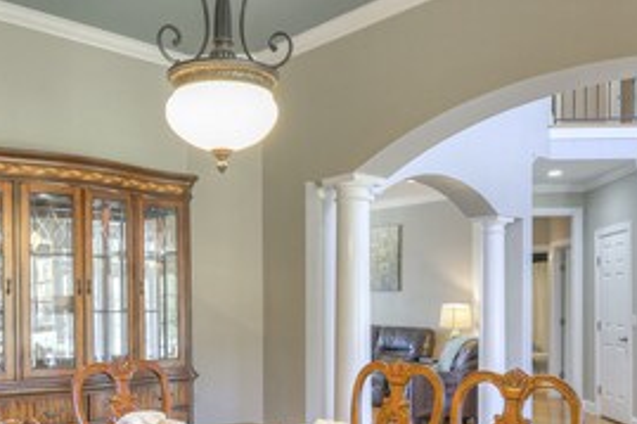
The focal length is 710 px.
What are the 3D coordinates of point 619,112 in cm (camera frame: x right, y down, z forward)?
(323, -102, 821)

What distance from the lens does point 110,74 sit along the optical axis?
438 centimetres

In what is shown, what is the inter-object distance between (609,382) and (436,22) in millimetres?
5553

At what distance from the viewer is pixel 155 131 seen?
4558 millimetres

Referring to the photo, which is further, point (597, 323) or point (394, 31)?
point (597, 323)

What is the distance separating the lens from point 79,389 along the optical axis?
2.71 metres

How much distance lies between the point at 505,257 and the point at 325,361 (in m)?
3.24

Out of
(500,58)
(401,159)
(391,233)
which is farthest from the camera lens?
(391,233)

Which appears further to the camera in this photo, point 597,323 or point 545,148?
point 597,323

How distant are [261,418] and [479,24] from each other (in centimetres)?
280

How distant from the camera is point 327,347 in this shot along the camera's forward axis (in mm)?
4325

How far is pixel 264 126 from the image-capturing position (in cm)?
231

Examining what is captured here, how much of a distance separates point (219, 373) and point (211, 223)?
3.23 feet

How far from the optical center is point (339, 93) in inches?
170

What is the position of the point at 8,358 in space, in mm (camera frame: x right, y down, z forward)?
(-1534, 725, 3367)

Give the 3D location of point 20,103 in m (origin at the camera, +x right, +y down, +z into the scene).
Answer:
(-1.66, -0.59, 3.97)

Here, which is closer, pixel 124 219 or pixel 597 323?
pixel 124 219

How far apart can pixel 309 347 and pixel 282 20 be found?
76.3 inches

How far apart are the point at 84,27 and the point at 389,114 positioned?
71.7 inches

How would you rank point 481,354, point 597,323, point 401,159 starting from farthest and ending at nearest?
point 597,323 > point 481,354 > point 401,159

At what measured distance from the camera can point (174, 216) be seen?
13.6 ft

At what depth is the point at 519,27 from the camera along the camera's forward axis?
3.42 m

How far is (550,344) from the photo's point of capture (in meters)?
9.60
